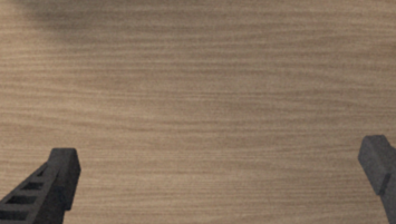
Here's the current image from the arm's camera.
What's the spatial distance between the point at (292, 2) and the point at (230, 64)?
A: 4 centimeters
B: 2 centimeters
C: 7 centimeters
C

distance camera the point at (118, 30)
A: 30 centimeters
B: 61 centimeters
A

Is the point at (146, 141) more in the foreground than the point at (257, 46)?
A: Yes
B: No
B

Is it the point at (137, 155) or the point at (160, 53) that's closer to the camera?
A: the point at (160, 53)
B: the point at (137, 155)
A

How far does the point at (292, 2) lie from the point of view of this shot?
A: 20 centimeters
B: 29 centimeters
B

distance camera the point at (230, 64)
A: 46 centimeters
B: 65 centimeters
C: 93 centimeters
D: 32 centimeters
D

